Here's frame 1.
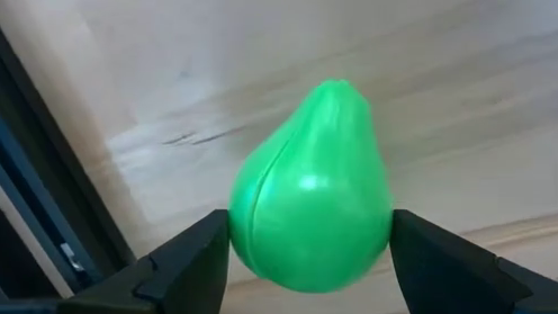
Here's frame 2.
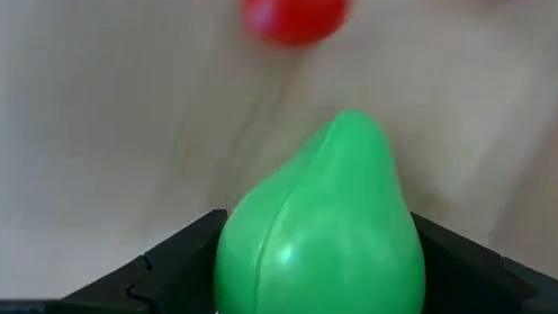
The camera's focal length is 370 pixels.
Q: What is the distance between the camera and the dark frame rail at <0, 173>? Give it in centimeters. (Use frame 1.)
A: 13.8
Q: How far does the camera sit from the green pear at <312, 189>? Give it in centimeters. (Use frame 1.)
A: 9.3
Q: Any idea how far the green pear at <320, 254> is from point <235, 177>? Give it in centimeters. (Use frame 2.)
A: 4.4
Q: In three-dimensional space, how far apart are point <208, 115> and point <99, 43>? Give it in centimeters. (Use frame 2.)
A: 3.4
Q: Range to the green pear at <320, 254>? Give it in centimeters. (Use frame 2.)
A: 7.2
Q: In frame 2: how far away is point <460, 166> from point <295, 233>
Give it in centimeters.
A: 6.5
